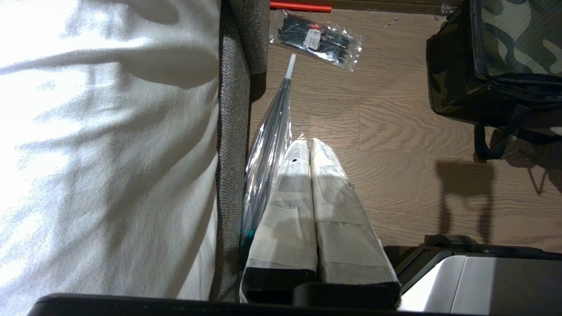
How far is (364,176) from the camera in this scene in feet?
2.19

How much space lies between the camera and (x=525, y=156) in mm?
666

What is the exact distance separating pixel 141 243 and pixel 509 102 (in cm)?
67.5

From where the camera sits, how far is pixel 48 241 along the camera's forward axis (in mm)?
118

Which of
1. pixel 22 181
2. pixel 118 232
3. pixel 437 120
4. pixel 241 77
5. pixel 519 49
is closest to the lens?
pixel 22 181

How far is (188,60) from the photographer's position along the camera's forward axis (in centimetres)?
22.7

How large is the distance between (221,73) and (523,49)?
57.0 centimetres

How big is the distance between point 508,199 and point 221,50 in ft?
2.35

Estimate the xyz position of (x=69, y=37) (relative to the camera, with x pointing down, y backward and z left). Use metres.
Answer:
(-0.057, -0.125, 0.094)

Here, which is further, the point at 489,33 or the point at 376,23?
the point at 376,23

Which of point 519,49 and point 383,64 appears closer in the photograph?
point 519,49

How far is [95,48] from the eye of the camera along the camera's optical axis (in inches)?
5.23

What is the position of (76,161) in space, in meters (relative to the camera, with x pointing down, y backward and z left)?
(-0.002, -0.127, 0.091)

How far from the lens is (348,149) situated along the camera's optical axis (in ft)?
2.21

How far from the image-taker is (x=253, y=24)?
1.314ft

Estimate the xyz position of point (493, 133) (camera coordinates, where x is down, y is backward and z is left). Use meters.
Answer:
(-0.079, -0.671, -0.515)

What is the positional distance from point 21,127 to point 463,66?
705 mm

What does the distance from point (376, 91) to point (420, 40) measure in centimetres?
18.0

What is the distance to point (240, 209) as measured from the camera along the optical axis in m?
0.48

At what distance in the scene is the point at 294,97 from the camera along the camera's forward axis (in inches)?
27.30

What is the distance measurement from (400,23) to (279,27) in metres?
0.31

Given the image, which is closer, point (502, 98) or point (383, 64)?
point (502, 98)

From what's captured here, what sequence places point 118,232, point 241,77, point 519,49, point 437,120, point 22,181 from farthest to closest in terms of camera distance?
point 437,120 → point 519,49 → point 241,77 → point 118,232 → point 22,181
